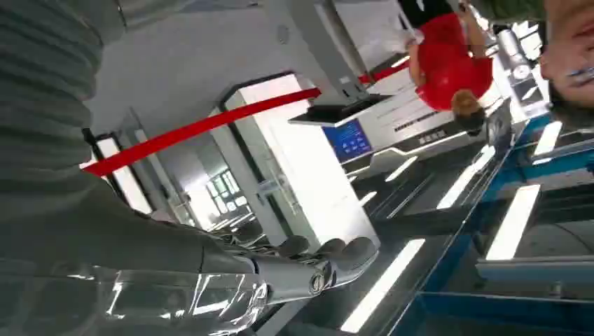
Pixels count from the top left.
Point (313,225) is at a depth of 336.0 centimetres.
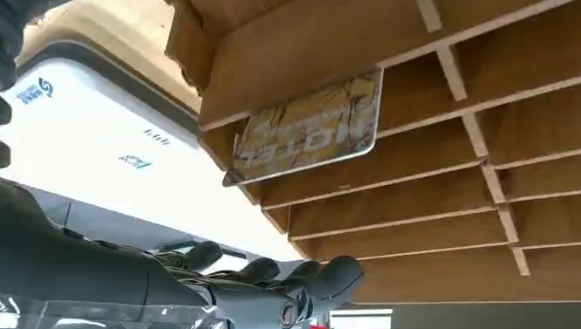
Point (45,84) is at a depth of 22.3 centimetres.
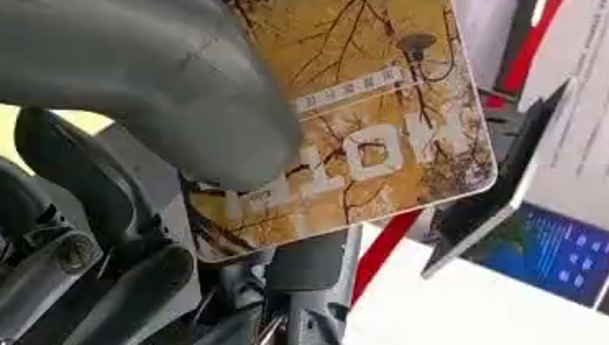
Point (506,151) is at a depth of 152.8 centimetres.
